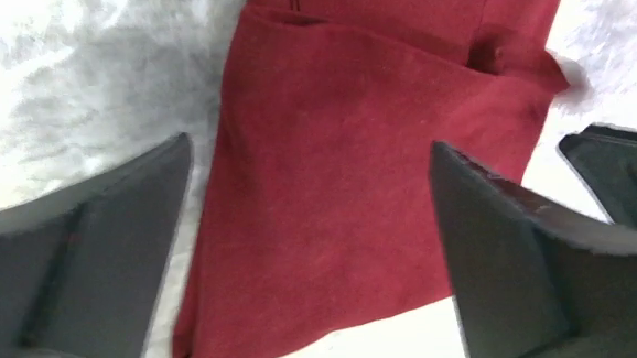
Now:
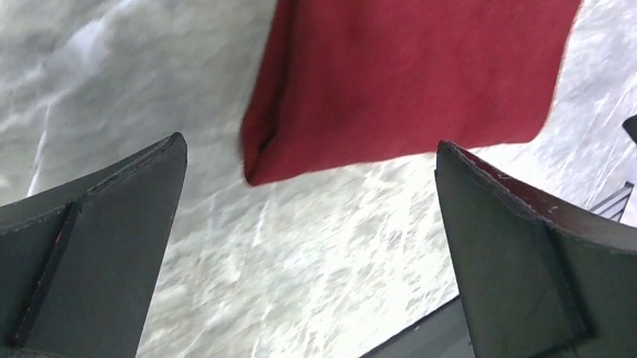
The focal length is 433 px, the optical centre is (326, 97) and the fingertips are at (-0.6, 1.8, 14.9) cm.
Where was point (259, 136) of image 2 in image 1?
[186, 348]
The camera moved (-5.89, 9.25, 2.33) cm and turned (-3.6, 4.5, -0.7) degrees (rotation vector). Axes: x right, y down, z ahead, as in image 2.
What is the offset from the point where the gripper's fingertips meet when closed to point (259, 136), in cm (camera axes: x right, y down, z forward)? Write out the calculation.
Match in image 1: (186, 348)
Lens distortion: small
With the camera's turn undone = (186, 348) rotated by (3.6, -4.5, 0.7) degrees = (150, 318)
Shift in y = 318 - 136 = 182 px
Pixels from centre = 318 - 97 = 221 px
Depth = (focal length * move down - pixels from centre * move ahead) / shift = (433 * 9.25 - 221 * 2.33) / 182 = (4005.25 - 514.93) / 182 = 3490.32 / 182 = 19.2 cm
Right of the camera = (x - centre x) * depth / focal length = (259 - 326) * 19.2 / 433 = -3.0 cm
Down from the camera = (y - centre y) * depth / focal length = (136 - 97) * 19.2 / 433 = 1.7 cm
From the fingertips = (right, down, depth) - fingertips = (-3.0, 1.7, 19.2) - (-0.6, 1.8, 14.9) = (-2.4, -0.1, 4.3) cm
Between the fingers? no
